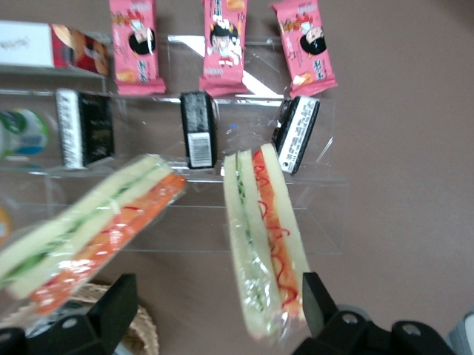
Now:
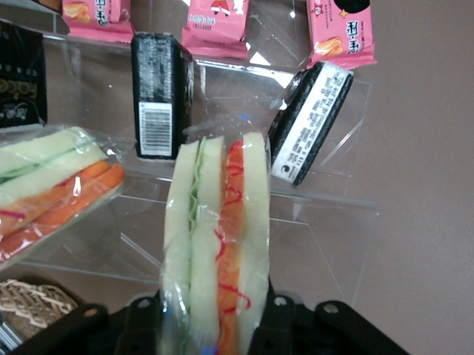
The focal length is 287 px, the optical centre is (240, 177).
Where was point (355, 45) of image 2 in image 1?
[321, 75]
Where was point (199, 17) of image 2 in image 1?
[211, 69]
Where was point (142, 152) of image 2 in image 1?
[192, 165]
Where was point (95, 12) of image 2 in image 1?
[139, 76]
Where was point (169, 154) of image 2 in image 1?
[210, 164]
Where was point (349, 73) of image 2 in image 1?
[316, 100]
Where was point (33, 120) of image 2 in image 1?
[108, 154]
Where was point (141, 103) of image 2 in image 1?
[189, 134]
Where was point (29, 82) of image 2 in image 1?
[106, 129]
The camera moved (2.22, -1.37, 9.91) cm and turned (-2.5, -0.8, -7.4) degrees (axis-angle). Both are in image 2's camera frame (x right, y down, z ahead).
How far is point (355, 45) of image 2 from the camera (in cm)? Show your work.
Same point in image 1: (321, 75)
Lens distortion: small
Without the rotation = (321, 75) rotated by (2.5, 0.8, 7.4) degrees = (340, 72)
Shift in y = 72 - 45 = 27 px
Pixels from centre = 72 - 177 = -105 px
Depth = (focal length · move down - pixels from centre · move ahead) / shift = (287 · (-1.37) - (-105) · 9.91) / 27 = (-393.19 - (-1040.55)) / 27 = 647.36 / 27 = 24.0 cm
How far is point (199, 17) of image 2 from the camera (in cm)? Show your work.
Same point in image 1: (211, 69)
Lens distortion: small
Without the rotation = (211, 69) rotated by (2.5, 0.8, 7.4) degrees = (230, 52)
Shift in y = 52 - 17 = 35 px
Pixels from centre = 52 - 177 = -125 px
Depth = (focal length · move down - pixels from centre · move ahead) / shift = (287 · (-1.37) - (-125) · 9.91) / 35 = (-393.19 - (-1238.75)) / 35 = 845.56 / 35 = 24.2 cm
